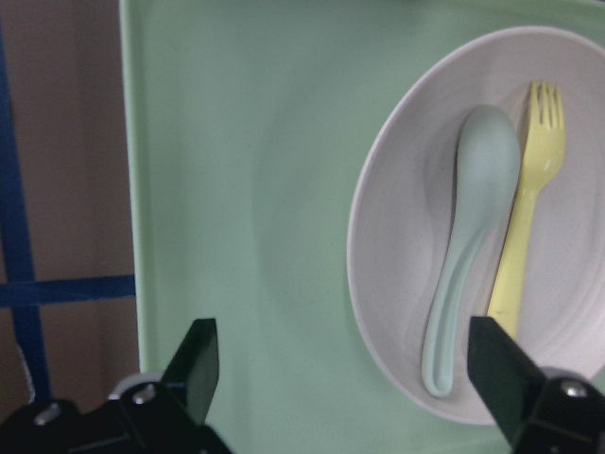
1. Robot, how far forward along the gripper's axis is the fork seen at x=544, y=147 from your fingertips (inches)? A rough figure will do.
About 3 in.
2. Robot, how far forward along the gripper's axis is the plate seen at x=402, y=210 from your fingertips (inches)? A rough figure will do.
About 2 in.
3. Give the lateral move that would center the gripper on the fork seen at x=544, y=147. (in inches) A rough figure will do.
Just about 4 in right.
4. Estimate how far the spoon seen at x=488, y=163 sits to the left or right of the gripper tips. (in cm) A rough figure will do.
7 cm right, approximately.
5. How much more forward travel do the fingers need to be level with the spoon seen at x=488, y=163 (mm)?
That'd be 61 mm.
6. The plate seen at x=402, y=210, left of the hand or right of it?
I'd say right.
